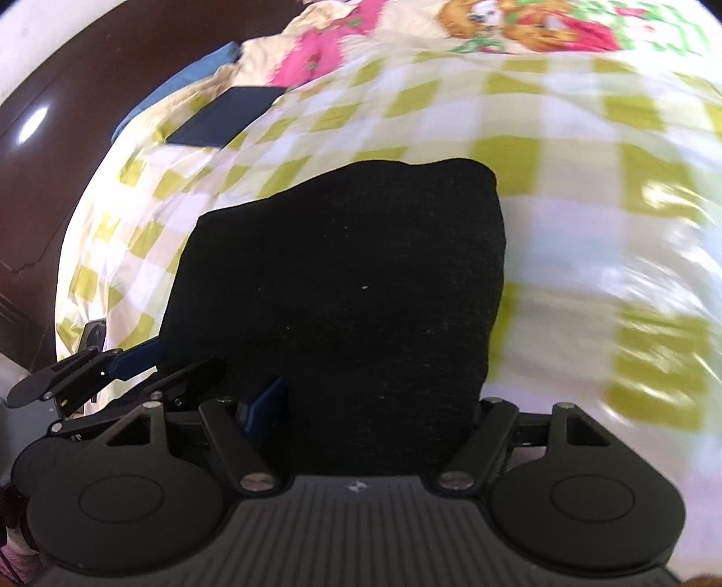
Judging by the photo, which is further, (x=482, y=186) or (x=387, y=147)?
(x=387, y=147)

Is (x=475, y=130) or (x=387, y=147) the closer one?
(x=475, y=130)

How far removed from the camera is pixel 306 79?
551mm

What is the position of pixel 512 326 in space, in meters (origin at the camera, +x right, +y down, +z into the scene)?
(0.072, 0.011, 0.146)

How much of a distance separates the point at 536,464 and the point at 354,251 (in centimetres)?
10.9

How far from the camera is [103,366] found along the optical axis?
16.8cm

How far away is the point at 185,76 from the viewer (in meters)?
0.566

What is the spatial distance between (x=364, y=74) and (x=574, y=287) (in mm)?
410

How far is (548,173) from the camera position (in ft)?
0.555

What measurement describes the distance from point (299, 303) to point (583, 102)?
28.3cm

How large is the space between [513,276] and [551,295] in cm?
2.3

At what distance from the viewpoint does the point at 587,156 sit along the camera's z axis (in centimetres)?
15.9

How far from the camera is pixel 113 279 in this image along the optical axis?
377 millimetres

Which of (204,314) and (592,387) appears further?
(204,314)

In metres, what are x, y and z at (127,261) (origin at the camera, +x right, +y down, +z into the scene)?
(-0.323, -0.059, 0.389)

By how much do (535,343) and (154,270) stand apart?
0.408 m

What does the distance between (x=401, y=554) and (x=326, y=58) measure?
709 millimetres

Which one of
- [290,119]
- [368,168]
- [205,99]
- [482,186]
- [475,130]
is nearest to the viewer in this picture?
[482,186]

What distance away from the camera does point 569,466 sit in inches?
2.08

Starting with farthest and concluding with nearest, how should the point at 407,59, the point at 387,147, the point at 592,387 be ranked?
the point at 407,59
the point at 387,147
the point at 592,387

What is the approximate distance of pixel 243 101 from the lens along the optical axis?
56.4cm

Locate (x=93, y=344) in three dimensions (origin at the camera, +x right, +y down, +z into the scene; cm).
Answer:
(-42.6, 6.5, 41.3)

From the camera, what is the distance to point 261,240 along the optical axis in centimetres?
17.0
